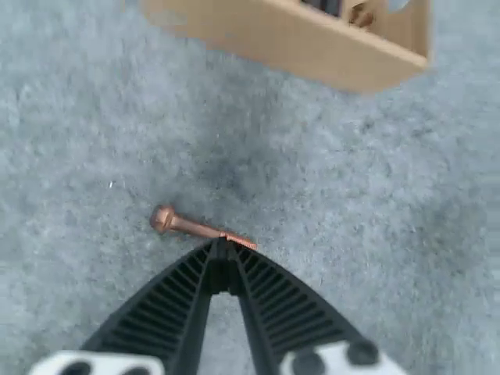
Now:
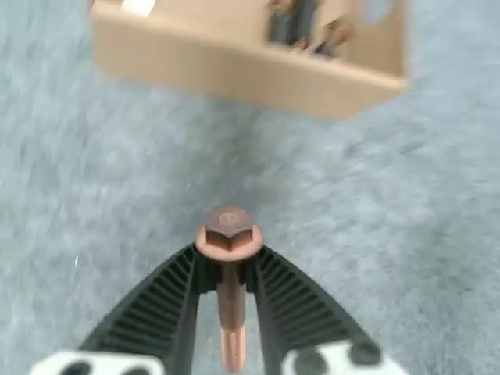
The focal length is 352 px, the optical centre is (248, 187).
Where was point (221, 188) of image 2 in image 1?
[247, 142]
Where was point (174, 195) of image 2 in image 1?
[203, 142]
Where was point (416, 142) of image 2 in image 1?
[427, 127]
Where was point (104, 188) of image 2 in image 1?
[140, 125]
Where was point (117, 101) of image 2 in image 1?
[160, 46]
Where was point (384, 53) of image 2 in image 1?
[412, 34]
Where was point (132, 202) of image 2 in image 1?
[165, 142]
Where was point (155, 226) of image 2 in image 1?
[184, 168]
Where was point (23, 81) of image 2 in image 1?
[75, 14]
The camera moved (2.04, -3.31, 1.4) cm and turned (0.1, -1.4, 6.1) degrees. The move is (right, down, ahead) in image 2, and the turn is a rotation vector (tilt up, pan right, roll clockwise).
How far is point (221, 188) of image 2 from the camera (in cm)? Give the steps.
Match in image 1: (247, 142)
Lens distortion: small
Without the rotation = (247, 142) rotated by (-0.1, 1.4, -6.1) degrees = (251, 143)
Parallax in y = 143 - 188 = -45 px
Pixels from centre = 143 - 187 = -44 px
Depth = (focal length * move down - pixels from centre * move ahead) / parallax = (352 * (-3.31) - (-44) * 1.4) / (-45) = (-1165.12 - (-61.6)) / (-45) = -1103.52 / (-45) = 24.5 cm
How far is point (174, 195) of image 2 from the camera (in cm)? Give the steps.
Match in image 1: (203, 142)
Lens distortion: small
Without the rotation = (203, 142) rotated by (-0.1, 1.4, -6.1) degrees = (207, 147)
Parallax in y = 147 - 195 = -48 px
Pixels from centre = 147 - 187 = -40 px
Depth = (focal length * move down - pixels from centre * move ahead) / parallax = (352 * (-3.31) - (-40) * 1.4) / (-48) = (-1165.12 - (-56)) / (-48) = -1109.12 / (-48) = 23.1 cm
